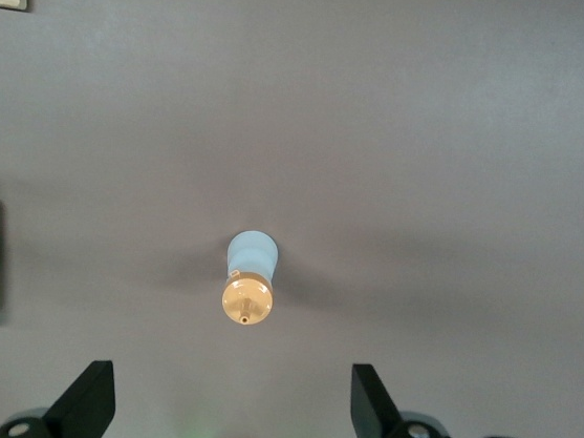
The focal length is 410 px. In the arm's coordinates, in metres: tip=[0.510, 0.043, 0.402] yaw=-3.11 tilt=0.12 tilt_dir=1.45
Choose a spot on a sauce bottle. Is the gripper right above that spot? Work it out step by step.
Sauce bottle: at (249, 278)
Going straight down, the gripper lands at: (247, 275)
Gap right in the image ≈ 0.001 m
Gap up in the image ≈ -0.003 m
Image right, in the arm's axes = (cos(yaw), sin(yaw)) = (cos(-3.11), sin(-3.11)) = (-1.000, -0.032)
Image up, in the arm's axes = (-sin(yaw), cos(yaw)) = (0.032, -1.000)
Move = gap right × image right + gap up × image up = 0.001 × (-1.000, -0.032) + (-0.003) × (0.032, -1.000) = (-0.001, 0.003) m
Goal = tip + move = (0.510, 0.043) + (-0.001, 0.003) = (0.509, 0.046) m
Length of the move = √((-0.001)² + 0.003²) = 0.003 m
Lined up (within 0.02 m)? 0.003 < 0.02, so yes
